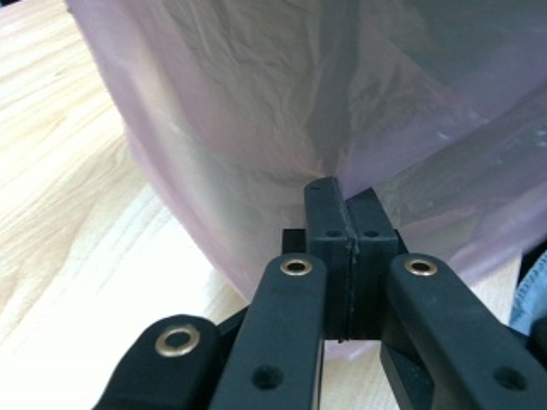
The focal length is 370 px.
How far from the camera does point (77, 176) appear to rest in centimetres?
27.4

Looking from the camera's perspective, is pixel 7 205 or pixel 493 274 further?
pixel 7 205

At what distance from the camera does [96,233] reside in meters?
0.241

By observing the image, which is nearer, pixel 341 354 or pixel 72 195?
pixel 341 354

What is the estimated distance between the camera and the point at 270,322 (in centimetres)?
6.1

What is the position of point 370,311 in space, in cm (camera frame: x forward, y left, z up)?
(8.7, -2.3, -2.6)

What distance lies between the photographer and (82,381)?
18.4 cm

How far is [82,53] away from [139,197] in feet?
0.728

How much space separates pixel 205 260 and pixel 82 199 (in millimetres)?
102

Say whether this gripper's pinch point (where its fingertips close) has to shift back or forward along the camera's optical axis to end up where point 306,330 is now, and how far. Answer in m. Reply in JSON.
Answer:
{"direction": "back", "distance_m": 0.052}

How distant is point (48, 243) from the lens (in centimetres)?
23.7

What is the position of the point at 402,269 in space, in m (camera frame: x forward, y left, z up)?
(0.075, -0.027, -0.013)

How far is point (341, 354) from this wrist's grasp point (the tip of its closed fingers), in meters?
0.102

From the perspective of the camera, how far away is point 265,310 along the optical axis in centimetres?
6.4

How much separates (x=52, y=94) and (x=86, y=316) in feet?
0.751

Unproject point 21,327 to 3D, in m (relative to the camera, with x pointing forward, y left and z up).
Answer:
(0.203, 0.131, -0.064)

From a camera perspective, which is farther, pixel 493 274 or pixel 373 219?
pixel 493 274

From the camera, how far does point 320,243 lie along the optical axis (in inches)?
3.31

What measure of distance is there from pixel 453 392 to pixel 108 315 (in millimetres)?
195

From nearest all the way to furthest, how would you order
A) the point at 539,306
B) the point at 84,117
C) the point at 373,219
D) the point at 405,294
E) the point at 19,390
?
the point at 405,294 → the point at 373,219 → the point at 19,390 → the point at 539,306 → the point at 84,117

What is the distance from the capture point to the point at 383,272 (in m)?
0.084

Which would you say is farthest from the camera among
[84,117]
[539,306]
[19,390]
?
[84,117]

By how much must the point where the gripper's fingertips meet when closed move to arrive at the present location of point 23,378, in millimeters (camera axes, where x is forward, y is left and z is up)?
(76, 140, -77)

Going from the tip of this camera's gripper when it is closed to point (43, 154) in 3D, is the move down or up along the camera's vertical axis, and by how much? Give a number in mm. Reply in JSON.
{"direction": "up", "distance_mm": 44}

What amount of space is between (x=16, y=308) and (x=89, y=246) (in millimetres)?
47

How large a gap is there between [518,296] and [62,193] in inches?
13.20

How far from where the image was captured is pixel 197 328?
2.43 inches
